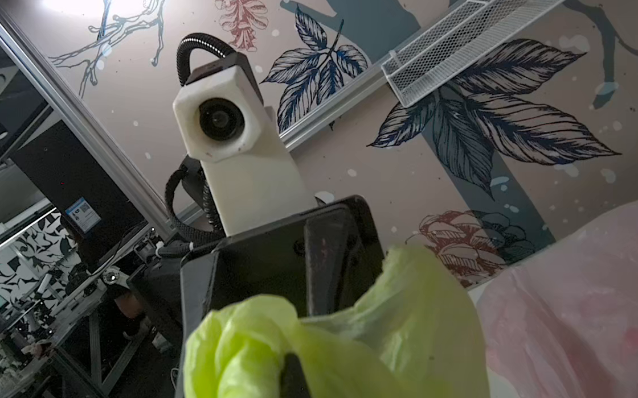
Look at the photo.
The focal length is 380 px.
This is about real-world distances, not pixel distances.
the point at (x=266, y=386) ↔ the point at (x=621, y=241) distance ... 61.5 cm.
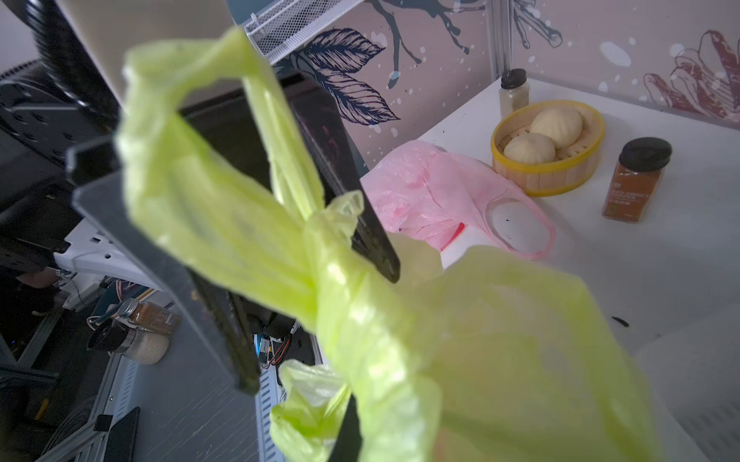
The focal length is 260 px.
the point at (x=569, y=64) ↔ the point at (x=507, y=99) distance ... 22.1 cm.
